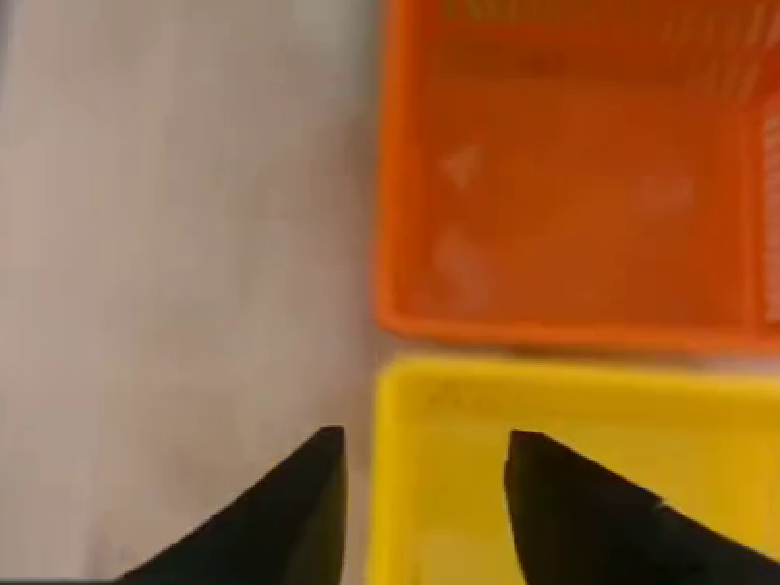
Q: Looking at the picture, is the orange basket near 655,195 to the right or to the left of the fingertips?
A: Right.
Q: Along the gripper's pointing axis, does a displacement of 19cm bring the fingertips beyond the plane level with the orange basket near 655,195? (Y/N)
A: Y.
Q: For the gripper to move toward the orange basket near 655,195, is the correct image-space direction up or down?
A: Up.
